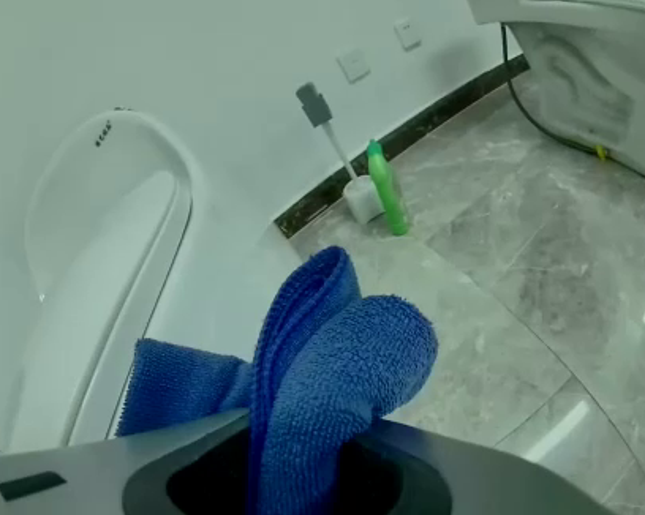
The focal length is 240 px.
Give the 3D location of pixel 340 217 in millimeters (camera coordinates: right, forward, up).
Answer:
(60, 796, 133)

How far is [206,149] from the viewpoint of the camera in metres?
0.633

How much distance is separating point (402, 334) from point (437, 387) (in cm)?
36.0

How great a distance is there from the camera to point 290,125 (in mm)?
699

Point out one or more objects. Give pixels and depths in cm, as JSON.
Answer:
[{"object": "green bottle", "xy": [383, 195], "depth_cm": 54.7}]

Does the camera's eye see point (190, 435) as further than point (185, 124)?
No

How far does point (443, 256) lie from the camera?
0.517m

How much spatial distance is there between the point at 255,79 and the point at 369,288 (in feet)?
2.137

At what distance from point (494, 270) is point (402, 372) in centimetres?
47.1

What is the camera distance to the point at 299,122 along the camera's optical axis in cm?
70.4

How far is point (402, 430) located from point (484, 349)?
1.275 feet

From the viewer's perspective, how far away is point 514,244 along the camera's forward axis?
1.468ft

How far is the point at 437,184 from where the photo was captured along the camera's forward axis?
674mm

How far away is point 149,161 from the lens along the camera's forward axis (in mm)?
309

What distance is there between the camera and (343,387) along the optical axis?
75 mm

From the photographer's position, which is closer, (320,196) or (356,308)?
(356,308)

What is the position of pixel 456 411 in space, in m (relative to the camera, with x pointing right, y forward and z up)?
(0.222, 0.312, -0.236)

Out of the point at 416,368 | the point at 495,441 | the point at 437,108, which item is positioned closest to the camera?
the point at 416,368
